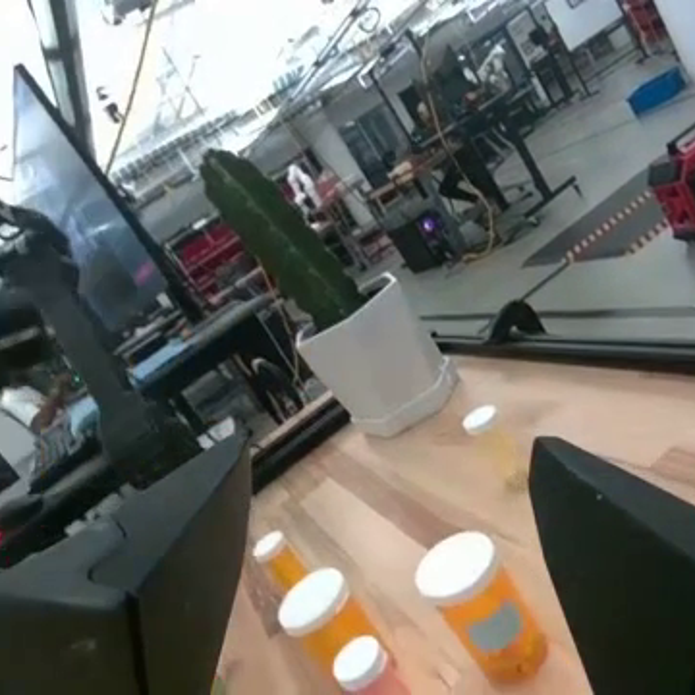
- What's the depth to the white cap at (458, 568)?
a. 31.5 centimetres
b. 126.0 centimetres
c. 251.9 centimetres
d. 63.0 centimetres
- a
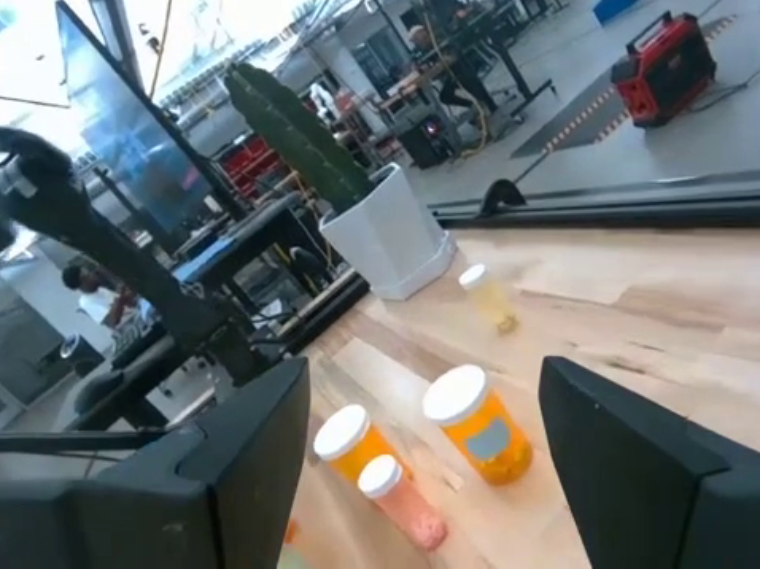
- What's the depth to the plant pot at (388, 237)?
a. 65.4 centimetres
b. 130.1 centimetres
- a
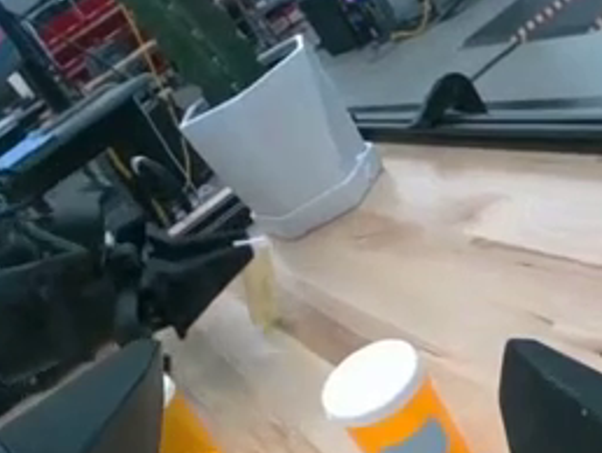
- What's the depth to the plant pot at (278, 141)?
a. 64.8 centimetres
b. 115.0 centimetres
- a
